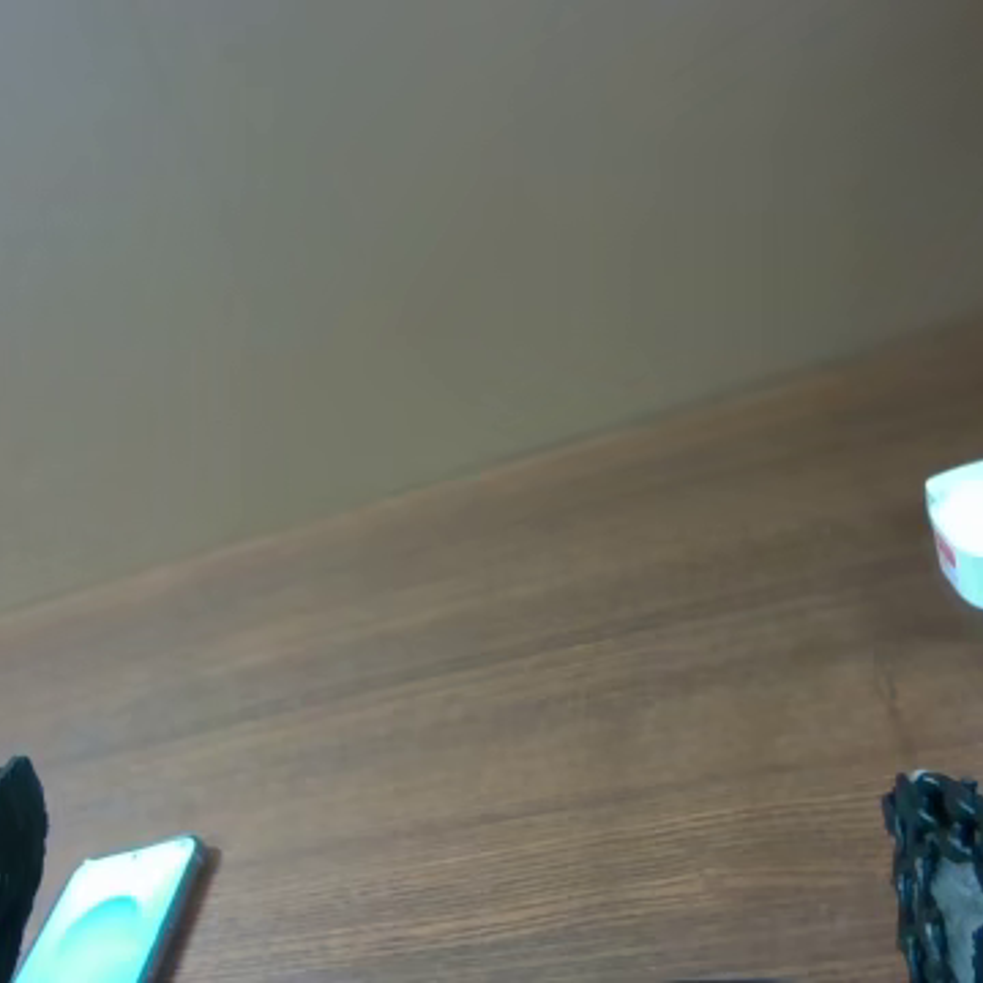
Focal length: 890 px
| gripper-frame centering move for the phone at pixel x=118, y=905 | Left by 15 cm, then down by 24 cm |
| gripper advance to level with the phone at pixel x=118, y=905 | 19 cm |
